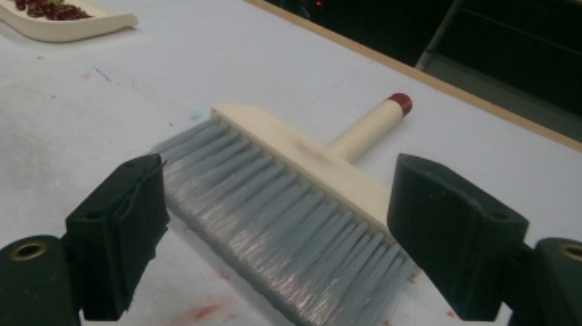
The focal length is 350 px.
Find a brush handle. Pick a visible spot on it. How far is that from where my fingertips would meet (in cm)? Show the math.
Where the fingertips would meet: at (277, 186), depth ~ 11.2 cm
Brush handle: at (375, 124), depth ~ 26.9 cm
Forward = object depth - fingertip depth = 26.9 - 11.2 = 15.7 cm
Right of the fingertips ~ 8.9 cm
Down from the fingertips ~ -3.9 cm
Straight-line distance = sqrt(forward**2 + right**2 + down**2) = sqrt(15.7**2 + 8.9**2 + (-3.9)**2) = 18.5 cm
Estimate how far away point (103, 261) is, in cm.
6.7
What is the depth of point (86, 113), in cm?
23.5
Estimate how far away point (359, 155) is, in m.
0.251
